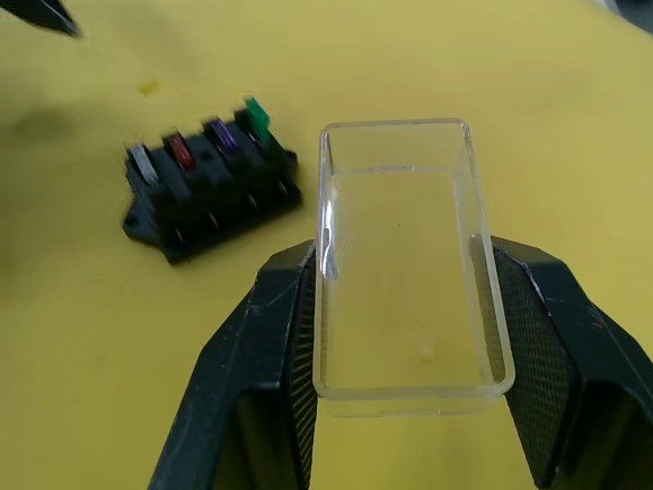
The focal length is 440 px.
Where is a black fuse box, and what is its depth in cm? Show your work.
Position in the image: (211, 184)
Edges: (126, 215), (289, 150)
Span in pixels = √((289 - 126)² + (215 - 150)²) = 175 px
Physical span ≈ 7.4 cm
Depth = focal length · physical span / span in pixels = 440 · 7.4 / 175 = 18.6 cm
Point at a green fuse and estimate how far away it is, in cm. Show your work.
Position in the image: (259, 120)
Edges: (254, 98), (265, 144)
Span in pixels = √((265 - 254)² + (144 - 98)²) = 47 px
Physical span ≈ 2.1 cm
Depth = focal length · physical span / span in pixels = 440 · 2.1 / 47 = 19.7 cm
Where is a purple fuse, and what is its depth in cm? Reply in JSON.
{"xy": [223, 139], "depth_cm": 17.8}
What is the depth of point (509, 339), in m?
0.076
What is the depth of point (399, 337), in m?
0.083
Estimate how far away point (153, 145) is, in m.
0.214
